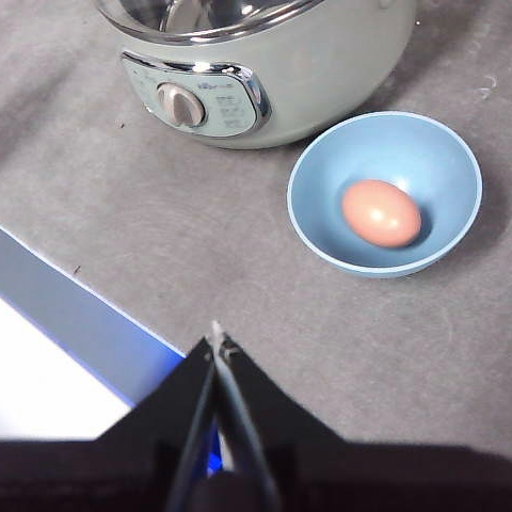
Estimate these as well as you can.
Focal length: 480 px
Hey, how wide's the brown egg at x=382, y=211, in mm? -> 57 mm
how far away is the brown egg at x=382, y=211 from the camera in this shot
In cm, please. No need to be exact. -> 33 cm
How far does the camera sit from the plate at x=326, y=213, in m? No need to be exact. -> 0.36 m
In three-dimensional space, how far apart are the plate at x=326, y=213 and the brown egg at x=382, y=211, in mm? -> 44 mm
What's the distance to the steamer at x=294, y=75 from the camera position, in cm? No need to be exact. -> 33 cm
